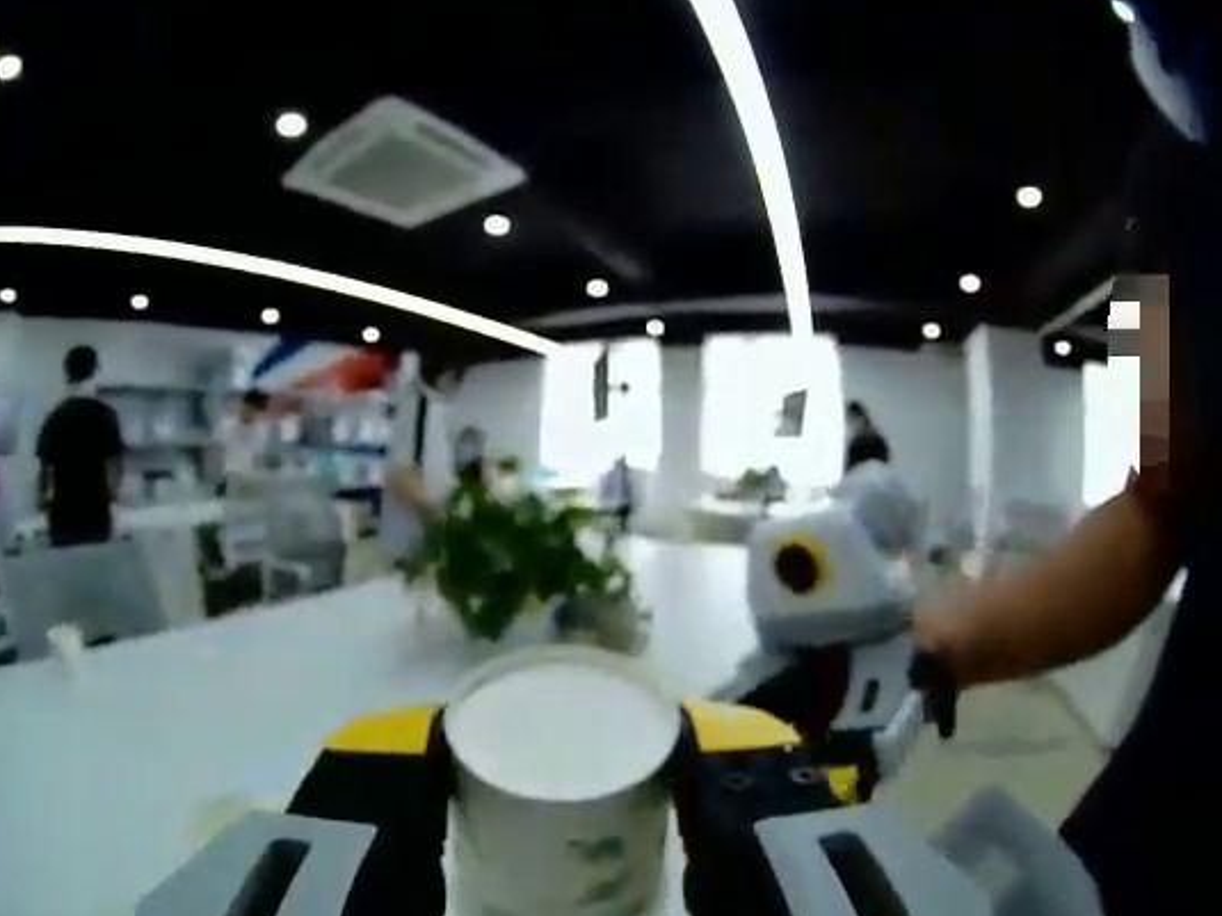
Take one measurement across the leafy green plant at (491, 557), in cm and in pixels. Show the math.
True size ≈ 29.2 cm
Opposite edges: (429, 578), (588, 527)
Size in pixels = sqrt((588 - 429)^2 + (578 - 527)^2) = 167 px
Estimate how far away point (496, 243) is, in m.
3.69
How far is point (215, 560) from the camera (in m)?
2.32
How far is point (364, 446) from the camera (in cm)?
579.6
